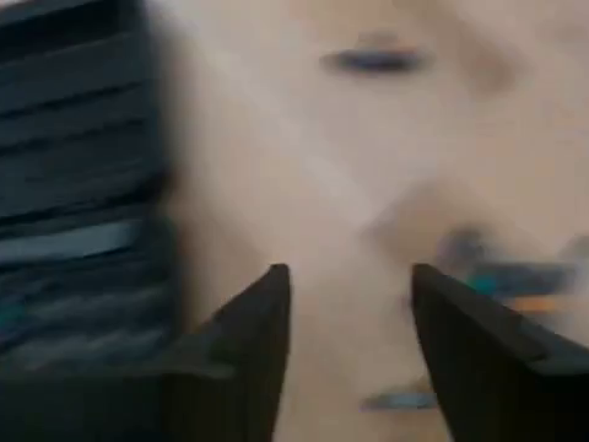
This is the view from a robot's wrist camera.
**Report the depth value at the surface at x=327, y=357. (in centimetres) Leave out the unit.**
14.4

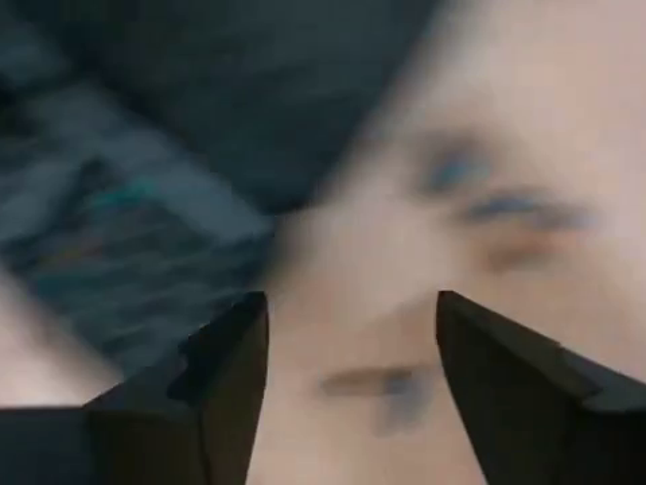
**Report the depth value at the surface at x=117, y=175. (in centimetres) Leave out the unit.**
16.9

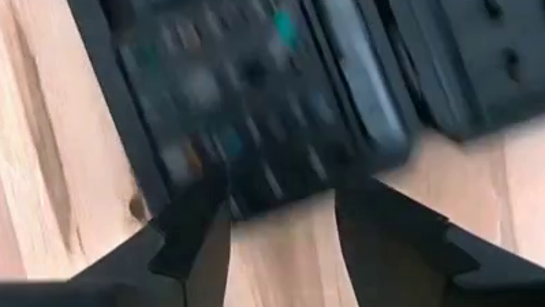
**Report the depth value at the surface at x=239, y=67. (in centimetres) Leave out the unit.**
13.7

